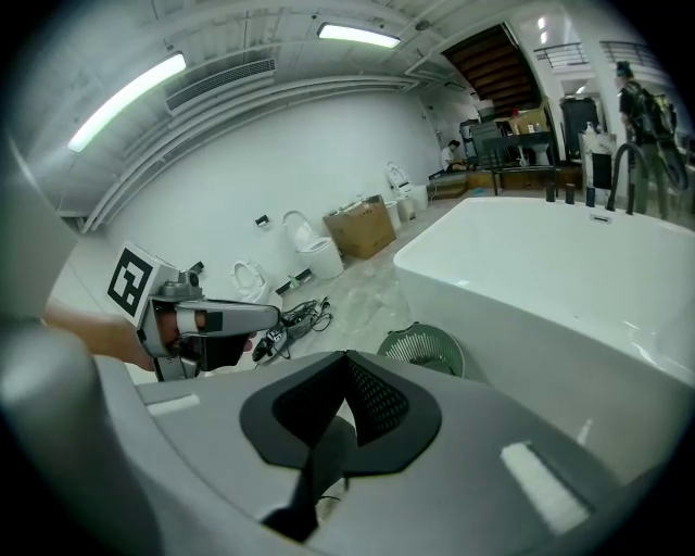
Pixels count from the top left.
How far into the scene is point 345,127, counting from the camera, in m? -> Roughly 2.14 m.
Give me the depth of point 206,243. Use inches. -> Roughly 66 in from the viewpoint.
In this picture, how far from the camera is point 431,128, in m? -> It's roughly 2.97 m from the lens.
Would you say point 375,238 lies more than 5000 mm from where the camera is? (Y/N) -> N
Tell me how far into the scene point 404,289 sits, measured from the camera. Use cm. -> Maybe 64 cm.
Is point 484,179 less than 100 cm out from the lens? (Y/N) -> N
